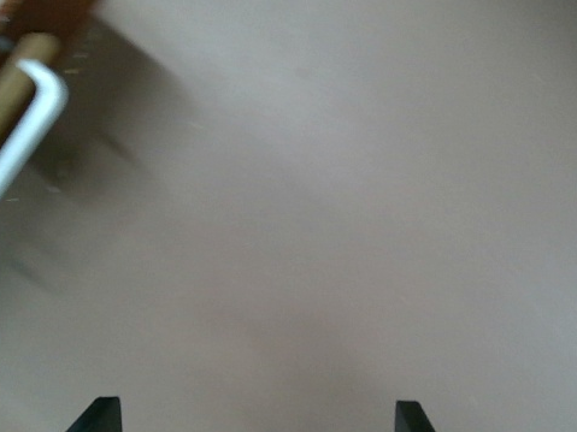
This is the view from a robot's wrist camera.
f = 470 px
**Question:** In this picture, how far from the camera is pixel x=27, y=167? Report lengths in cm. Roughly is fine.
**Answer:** roughly 50 centimetres

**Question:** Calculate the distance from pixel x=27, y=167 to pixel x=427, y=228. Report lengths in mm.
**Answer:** roughly 427 millimetres

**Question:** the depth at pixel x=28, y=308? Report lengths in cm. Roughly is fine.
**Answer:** roughly 51 centimetres

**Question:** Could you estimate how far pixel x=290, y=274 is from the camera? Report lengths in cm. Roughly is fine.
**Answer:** roughly 49 centimetres

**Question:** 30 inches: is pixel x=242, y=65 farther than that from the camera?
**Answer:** no

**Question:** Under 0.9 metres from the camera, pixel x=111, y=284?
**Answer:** yes

